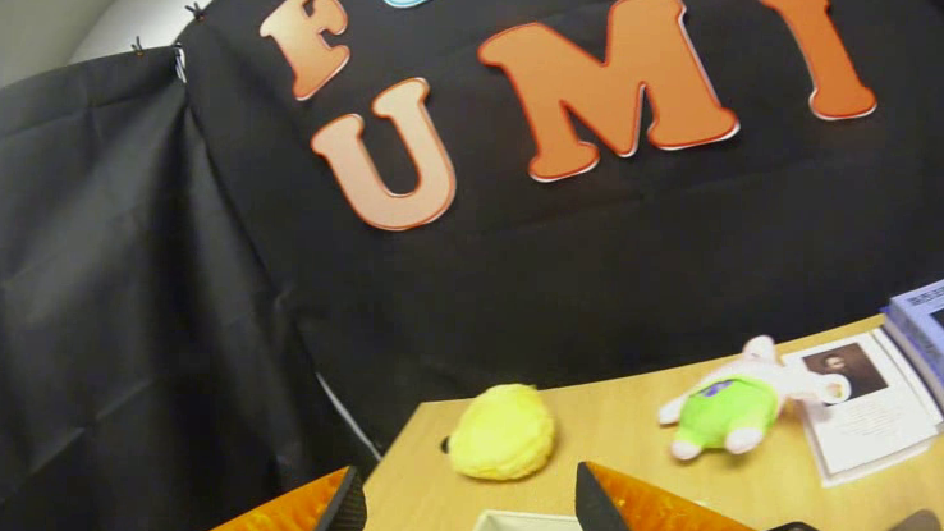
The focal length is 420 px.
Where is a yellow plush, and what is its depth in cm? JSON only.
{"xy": [503, 433], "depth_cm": 51.5}
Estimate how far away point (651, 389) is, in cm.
60.7
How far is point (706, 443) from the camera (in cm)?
40.7
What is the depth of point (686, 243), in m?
0.63
